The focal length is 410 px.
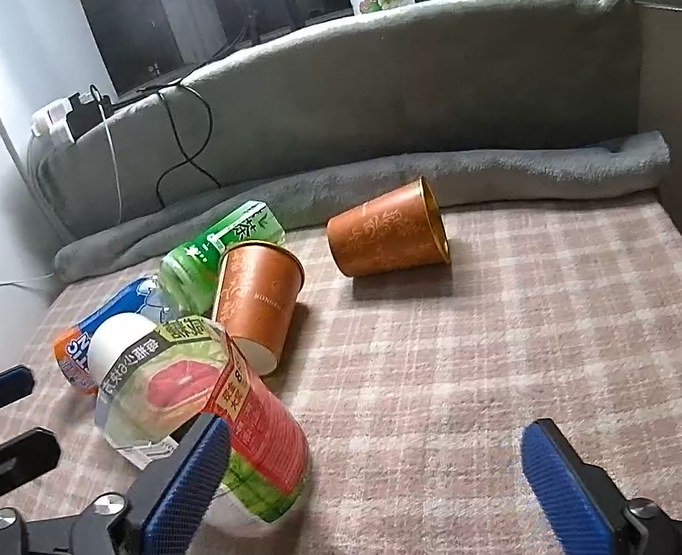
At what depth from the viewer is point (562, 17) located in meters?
0.287

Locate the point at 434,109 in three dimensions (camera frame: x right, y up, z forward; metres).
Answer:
(0.090, 0.169, 0.381)

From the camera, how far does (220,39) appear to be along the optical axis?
1.070 m

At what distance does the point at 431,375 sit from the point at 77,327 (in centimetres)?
30.9

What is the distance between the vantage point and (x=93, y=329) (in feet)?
1.048

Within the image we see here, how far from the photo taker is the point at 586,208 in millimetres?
329

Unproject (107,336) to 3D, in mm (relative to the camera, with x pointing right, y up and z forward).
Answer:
(-176, -40, 273)

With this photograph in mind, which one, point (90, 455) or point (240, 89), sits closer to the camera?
point (90, 455)

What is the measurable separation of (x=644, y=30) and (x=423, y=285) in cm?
34.0

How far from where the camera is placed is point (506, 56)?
12.97 inches

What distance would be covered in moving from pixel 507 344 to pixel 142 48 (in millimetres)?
1176

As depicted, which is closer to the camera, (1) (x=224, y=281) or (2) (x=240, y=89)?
(1) (x=224, y=281)

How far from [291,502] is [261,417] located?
0.056 metres

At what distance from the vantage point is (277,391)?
0.277 metres

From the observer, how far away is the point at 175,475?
80 millimetres

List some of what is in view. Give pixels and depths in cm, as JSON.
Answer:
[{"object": "rolled grey blanket", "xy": [438, 174], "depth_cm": 37.2}]

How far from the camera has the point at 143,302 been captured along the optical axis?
0.326 meters

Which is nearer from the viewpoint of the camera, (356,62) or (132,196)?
(356,62)
